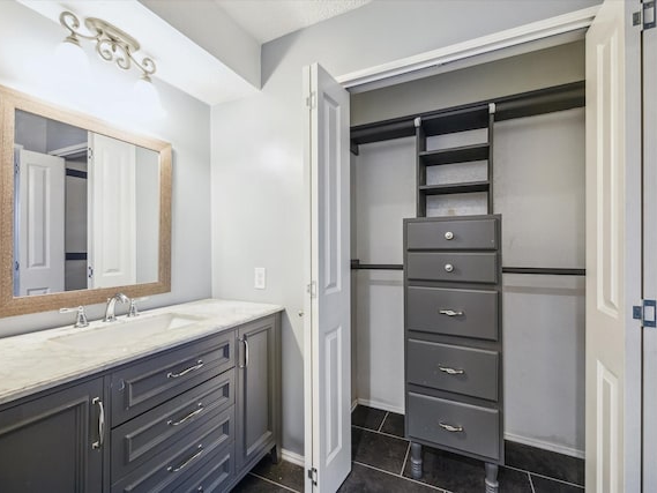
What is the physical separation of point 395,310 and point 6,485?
6.36ft

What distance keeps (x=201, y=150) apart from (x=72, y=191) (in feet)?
2.60

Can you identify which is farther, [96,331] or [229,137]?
[229,137]

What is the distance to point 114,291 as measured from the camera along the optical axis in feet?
5.09

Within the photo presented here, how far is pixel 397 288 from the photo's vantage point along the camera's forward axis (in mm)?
2204

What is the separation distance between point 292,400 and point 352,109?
2.09 m

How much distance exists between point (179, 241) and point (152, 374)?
96cm

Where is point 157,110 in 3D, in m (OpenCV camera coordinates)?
(-0.93, -0.75, 1.68)

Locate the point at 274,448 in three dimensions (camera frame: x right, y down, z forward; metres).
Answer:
(-0.31, 1.17, 1.75)

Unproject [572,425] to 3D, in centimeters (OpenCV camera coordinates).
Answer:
(142, 104, 172)

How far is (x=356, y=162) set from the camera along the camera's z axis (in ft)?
7.65

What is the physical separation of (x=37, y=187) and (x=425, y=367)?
77.6 inches

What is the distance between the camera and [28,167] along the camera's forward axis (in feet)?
4.18

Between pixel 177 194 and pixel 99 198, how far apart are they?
42 cm

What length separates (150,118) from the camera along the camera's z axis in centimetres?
172

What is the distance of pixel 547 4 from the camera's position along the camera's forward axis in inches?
46.6

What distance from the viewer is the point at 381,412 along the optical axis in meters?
2.24

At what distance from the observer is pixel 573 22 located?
1145 mm

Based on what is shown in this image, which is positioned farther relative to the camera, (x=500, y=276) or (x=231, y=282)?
(x=231, y=282)

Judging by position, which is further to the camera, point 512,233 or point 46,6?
point 512,233

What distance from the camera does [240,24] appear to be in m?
1.70
